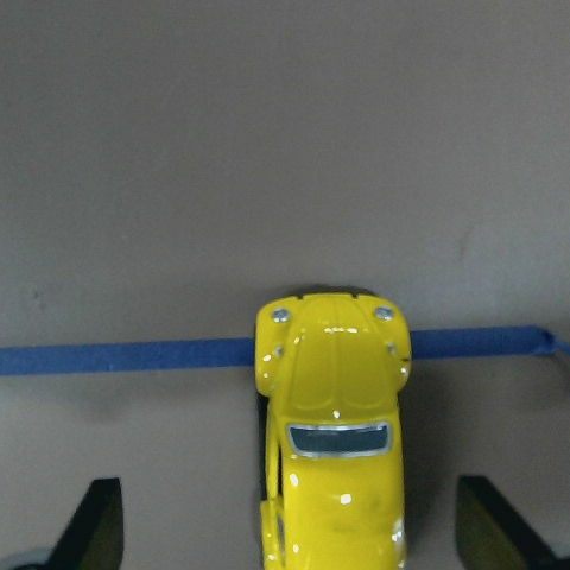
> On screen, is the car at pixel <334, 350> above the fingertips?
Yes.
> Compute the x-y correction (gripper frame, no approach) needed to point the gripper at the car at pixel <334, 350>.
Move the gripper 0.013 meters right and 0.038 meters up.
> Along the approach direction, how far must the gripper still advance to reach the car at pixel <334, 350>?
Roughly 0.006 meters.
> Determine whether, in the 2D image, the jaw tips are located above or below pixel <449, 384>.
The jaw tips appear below pixel <449, 384> in the 2D image.
